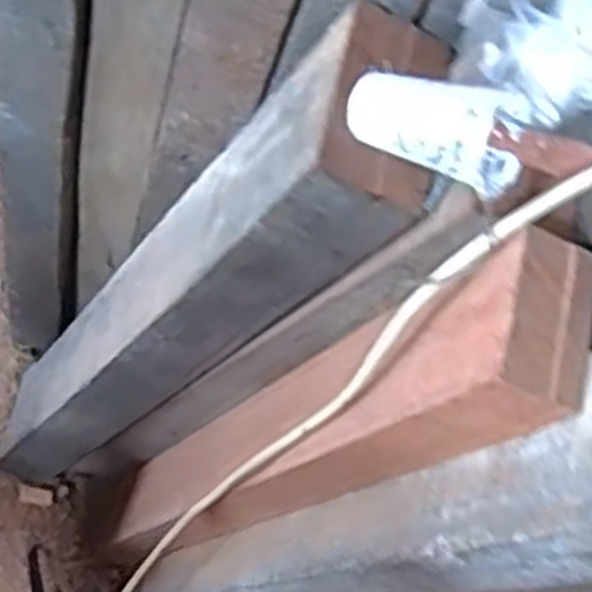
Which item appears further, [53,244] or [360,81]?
[53,244]

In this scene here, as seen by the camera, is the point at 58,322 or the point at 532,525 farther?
the point at 58,322

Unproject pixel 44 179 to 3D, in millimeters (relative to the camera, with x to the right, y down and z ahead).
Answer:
(-267, -124, 1040)

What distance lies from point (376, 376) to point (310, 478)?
13.7 cm

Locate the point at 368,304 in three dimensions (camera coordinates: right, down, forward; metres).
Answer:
(0.054, 0.006, 0.722)

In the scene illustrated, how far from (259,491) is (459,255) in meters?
0.342

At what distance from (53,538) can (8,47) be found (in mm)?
748

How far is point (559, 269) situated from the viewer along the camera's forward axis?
0.572 meters

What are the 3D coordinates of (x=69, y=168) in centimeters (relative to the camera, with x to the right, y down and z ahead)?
(-23.8, -13.4, 102.6)

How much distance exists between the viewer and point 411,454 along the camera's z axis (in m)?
0.663

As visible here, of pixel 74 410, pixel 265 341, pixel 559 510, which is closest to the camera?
pixel 559 510

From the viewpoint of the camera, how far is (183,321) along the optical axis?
830 millimetres

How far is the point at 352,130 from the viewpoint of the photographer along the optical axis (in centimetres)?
60.1

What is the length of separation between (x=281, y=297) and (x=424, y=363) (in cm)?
17.2

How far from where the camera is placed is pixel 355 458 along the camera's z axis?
709 mm

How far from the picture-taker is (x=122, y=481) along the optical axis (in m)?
1.332

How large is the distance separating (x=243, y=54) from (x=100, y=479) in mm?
760

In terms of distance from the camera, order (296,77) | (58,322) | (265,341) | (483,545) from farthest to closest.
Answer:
(58,322)
(265,341)
(296,77)
(483,545)

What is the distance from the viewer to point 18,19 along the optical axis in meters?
0.820

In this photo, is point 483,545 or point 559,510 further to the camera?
point 483,545

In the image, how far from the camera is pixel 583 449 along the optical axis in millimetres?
525

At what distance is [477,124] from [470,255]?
93 millimetres

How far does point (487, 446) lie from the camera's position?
621 mm
